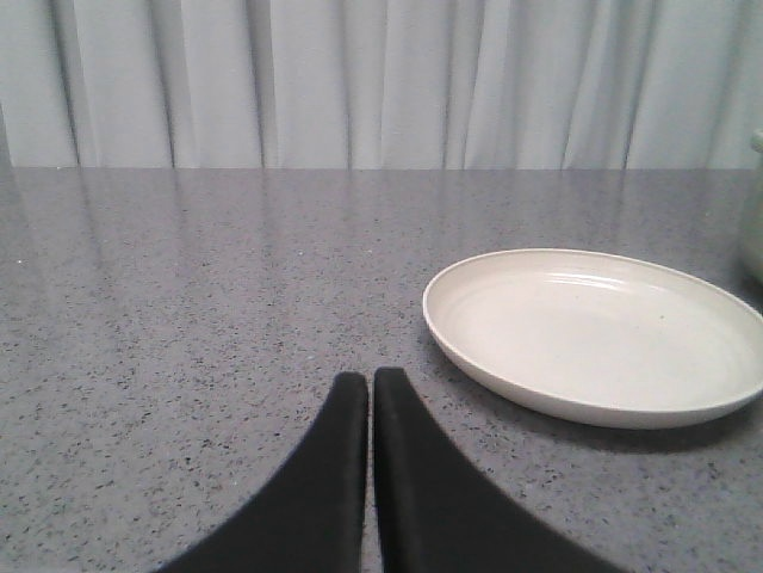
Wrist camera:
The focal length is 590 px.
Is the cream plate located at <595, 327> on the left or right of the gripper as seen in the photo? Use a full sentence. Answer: With the gripper as reference, the cream plate located at <595, 327> sits to the right.
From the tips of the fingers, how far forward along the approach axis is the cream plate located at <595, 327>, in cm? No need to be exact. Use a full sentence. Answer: The cream plate located at <595, 327> lies ahead of the gripper tips, along the gripper axis, by 23 cm.
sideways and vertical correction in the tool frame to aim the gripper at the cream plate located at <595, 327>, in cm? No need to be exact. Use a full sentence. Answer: In the gripper's own frame, pointing the fingers straight at the cream plate located at <595, 327> calls for a shift of 15 cm right and 10 cm down.
